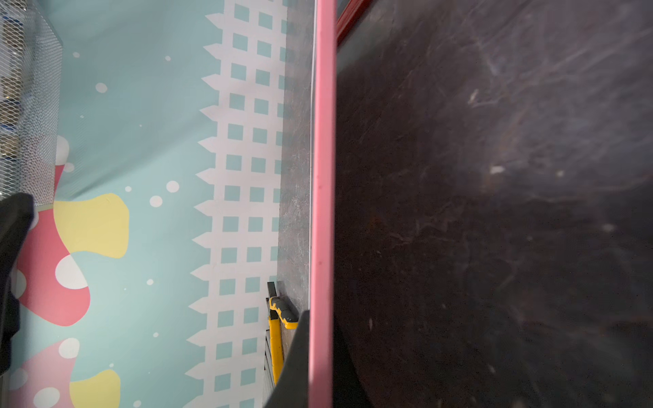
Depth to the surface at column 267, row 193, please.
50.6 cm
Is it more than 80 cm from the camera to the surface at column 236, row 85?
no
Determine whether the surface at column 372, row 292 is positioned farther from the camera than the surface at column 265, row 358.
no
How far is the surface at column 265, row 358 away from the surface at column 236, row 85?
55.0 cm
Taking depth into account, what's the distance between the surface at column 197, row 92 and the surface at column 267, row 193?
23.1 cm
